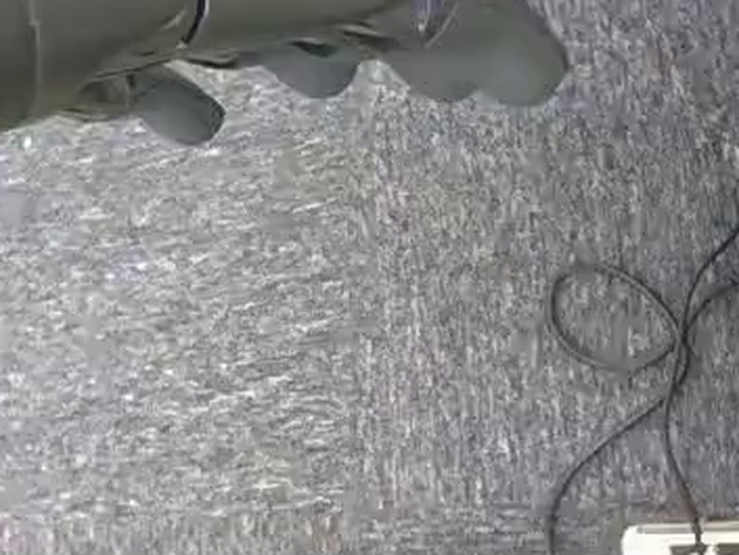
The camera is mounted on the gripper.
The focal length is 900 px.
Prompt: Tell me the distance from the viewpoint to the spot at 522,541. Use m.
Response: 0.591

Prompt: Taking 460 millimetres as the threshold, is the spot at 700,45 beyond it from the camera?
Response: Yes

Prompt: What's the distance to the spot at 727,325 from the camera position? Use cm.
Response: 58.2

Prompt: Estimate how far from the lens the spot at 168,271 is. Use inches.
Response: 29.4

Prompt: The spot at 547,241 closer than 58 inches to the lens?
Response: Yes

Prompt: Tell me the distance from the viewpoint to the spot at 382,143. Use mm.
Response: 704

